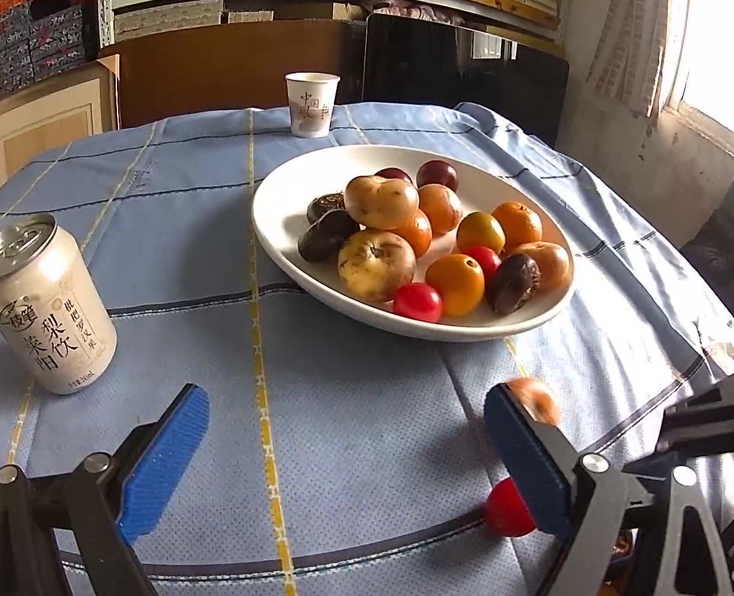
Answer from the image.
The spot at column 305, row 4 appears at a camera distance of 101 cm.
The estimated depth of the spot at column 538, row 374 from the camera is 22 cm.
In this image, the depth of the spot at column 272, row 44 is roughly 100 cm.
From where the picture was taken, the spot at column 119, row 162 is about 37 cm away.
